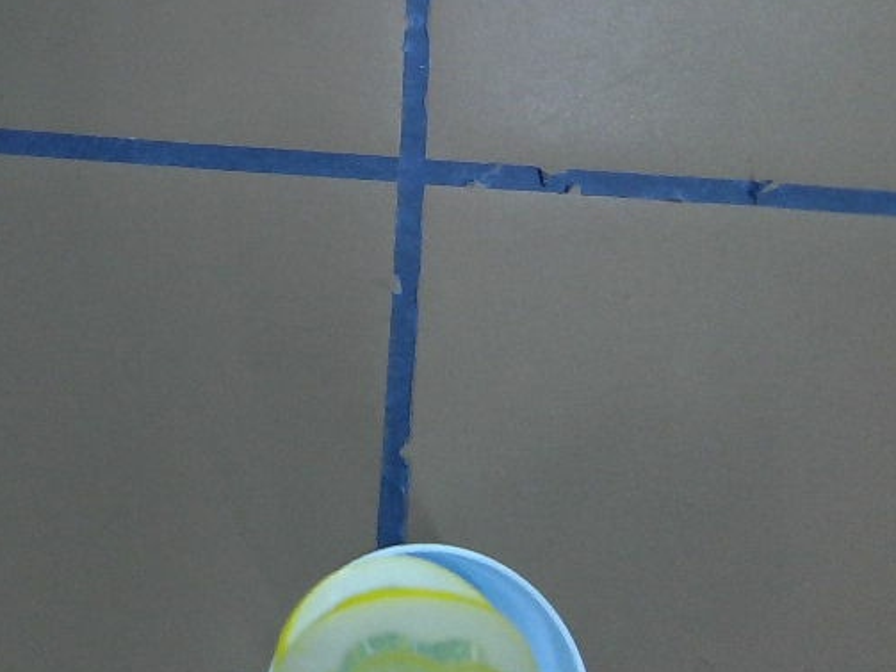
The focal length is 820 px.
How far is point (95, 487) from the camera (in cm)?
28.3
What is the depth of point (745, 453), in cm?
28.8
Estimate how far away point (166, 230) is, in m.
0.302
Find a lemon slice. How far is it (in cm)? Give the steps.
Position in the image: (444, 658)
Opposite edges: (291, 648), (528, 648)
Size in pixels = 528 - 291 = 237 px
Physical size ≈ 3.7 cm
Depth = focal length · physical size / size in pixels = 820 · 3.7 / 237 = 12.8 cm
